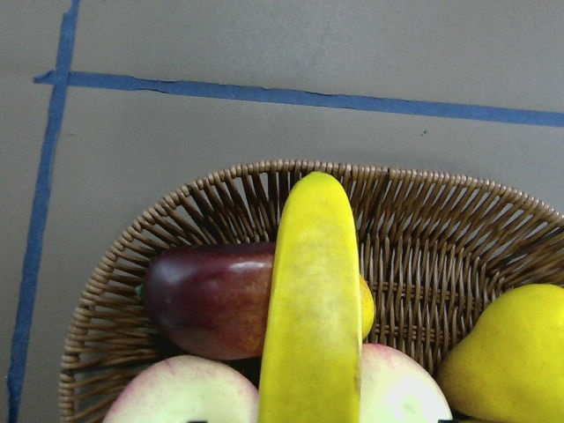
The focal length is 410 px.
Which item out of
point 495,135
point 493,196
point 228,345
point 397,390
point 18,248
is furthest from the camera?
point 495,135

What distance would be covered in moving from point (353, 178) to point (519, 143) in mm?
137

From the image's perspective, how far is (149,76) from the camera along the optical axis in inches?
10.55

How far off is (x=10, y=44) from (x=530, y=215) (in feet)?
1.115

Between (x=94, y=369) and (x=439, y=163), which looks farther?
(x=439, y=163)

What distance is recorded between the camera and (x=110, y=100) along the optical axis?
10.42 inches

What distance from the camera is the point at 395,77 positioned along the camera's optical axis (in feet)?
0.909

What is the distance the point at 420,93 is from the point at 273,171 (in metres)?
0.128

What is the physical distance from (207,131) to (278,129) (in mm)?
46

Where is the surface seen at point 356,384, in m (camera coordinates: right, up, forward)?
(0.027, -0.064, 0.149)

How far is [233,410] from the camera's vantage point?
0.177m

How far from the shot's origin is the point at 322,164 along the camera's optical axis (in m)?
0.220

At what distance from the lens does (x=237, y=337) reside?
19.3 cm

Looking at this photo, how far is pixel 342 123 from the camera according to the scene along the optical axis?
271 millimetres

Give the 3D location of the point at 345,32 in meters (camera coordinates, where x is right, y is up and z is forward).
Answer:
(0.043, 0.122, 0.279)

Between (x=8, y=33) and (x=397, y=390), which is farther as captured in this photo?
(x=8, y=33)

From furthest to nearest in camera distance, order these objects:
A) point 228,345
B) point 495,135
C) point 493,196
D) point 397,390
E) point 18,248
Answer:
point 495,135
point 18,248
point 493,196
point 228,345
point 397,390

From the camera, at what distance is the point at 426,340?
0.250 metres

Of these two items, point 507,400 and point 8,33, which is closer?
point 507,400

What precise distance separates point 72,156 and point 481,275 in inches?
10.64

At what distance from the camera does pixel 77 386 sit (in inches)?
8.07

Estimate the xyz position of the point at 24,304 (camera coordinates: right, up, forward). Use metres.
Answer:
(-0.158, -0.058, 0.248)

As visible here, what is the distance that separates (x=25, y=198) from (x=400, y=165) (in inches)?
9.49
